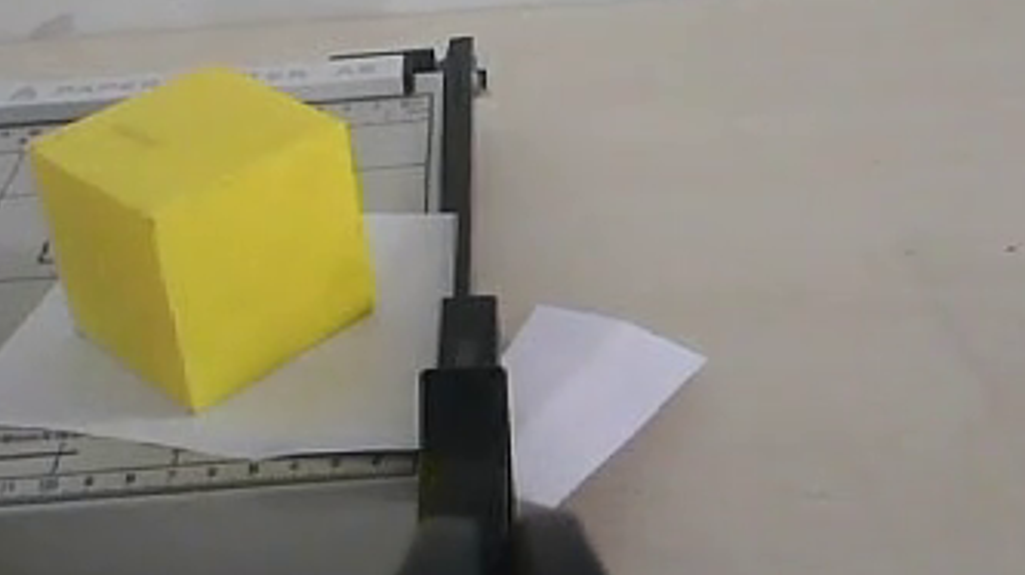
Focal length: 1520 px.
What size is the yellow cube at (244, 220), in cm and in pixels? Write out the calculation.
Real size ~ 8.7 cm
Endpoints: (68, 293), (355, 175)
Size in the image = sqrt((355 - 68)**2 + (293 - 175)**2) = 310 px
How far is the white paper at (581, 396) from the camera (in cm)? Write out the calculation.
Real size ~ 4.5 cm
Endpoints: (517, 332), (626, 441)
Size in the image = sqrt((626 - 517)**2 + (441 - 332)**2) = 154 px
Depth = focal length * real size / size in the image = 1520 * 4.5 / 154 = 44.4 cm
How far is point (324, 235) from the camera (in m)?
0.409
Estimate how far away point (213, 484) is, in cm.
37.3
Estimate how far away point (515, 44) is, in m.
0.664
